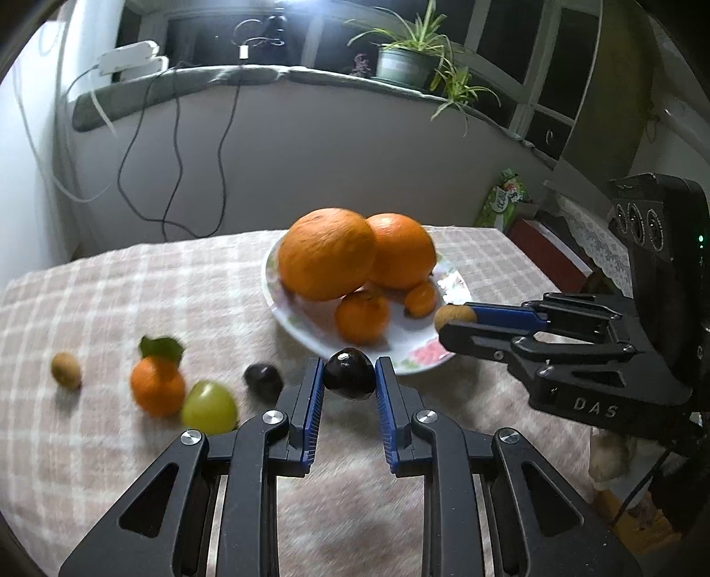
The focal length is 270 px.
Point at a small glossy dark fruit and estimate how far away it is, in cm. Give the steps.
Location: (349, 373)
Edge pixels: (341, 395), (361, 352)
Apparent size = √((361 - 341)² + (395 - 352)²) = 47 px
Physical size ≈ 2.1 cm
Depth = focal length · physical size / apparent size = 270 · 2.1 / 47 = 12.1 cm
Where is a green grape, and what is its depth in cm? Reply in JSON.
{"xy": [211, 411], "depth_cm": 12.4}
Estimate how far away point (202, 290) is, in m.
0.212
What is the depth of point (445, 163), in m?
0.653
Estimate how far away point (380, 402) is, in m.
0.095
